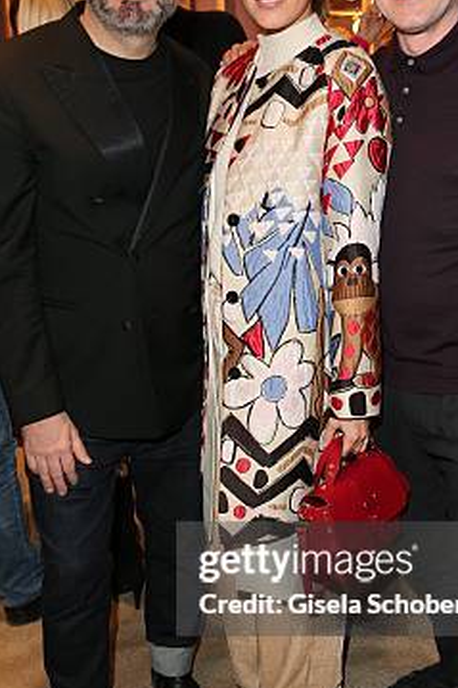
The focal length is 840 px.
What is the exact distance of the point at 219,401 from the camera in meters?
1.72

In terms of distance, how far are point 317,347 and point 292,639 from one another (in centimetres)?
65

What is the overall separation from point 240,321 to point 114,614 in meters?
1.35

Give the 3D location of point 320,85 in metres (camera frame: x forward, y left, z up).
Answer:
(1.59, -0.17, 0.48)

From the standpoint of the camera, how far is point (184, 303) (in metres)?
1.75

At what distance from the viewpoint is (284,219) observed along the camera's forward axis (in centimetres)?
159

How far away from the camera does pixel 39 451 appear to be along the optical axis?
1.65 m

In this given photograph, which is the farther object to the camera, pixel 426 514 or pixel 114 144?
pixel 426 514

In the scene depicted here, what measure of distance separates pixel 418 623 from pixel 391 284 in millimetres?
1222

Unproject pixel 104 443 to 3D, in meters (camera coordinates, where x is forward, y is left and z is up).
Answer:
(1.75, 0.26, -0.21)

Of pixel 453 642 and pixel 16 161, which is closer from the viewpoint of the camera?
pixel 16 161

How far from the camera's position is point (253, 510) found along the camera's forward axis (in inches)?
67.0

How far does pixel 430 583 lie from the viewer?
79.0 inches

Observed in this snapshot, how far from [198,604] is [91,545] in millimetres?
426

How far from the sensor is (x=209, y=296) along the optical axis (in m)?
1.73

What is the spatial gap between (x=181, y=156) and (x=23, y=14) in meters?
0.91

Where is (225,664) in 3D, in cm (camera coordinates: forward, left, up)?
(232, 1, -89)

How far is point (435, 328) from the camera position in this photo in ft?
5.60

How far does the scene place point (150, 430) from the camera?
5.67ft

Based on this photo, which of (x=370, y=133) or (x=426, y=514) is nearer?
(x=370, y=133)

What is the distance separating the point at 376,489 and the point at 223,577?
15.8 inches
